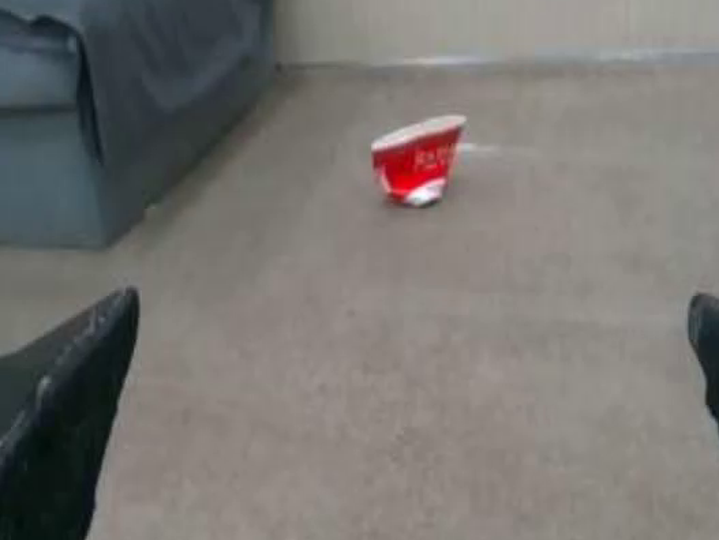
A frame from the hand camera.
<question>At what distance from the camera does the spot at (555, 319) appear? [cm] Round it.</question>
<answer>~73 centimetres</answer>
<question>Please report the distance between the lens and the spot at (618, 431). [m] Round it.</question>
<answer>~0.59 metres</answer>
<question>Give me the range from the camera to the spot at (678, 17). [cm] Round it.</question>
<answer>~142 centimetres</answer>
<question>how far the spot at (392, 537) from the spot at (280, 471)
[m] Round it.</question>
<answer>~0.11 metres</answer>
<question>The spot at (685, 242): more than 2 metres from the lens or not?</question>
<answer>Nope</answer>
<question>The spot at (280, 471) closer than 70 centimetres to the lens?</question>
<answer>Yep</answer>
